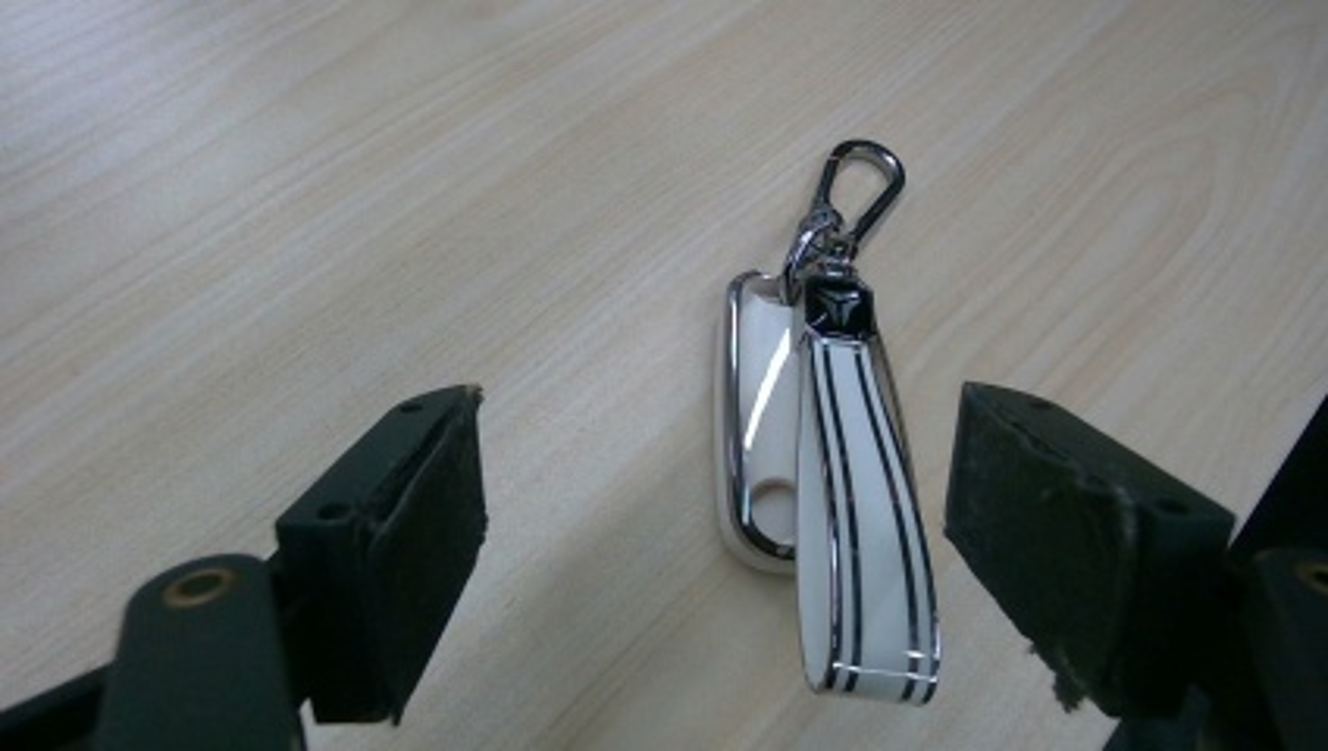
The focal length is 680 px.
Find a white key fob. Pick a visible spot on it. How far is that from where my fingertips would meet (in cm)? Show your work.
Where the fingertips would meet: pixel (722, 421), depth ≈ 11.4 cm
White key fob: pixel (819, 499), depth ≈ 12.5 cm
Forward = object depth - fingertip depth = 12.5 - 11.4 = 1.1 cm
Right of the fingertips ≈ 1.9 cm
Down from the fingertips ≈ 1.5 cm
Distance = sqrt(forward^2 + right^2 + down^2) = sqrt(1.1^2 + 1.9^2 + 1.5^2) = 2.7 cm
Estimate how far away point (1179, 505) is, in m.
0.066
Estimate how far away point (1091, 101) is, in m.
0.210
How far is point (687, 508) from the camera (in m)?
0.149
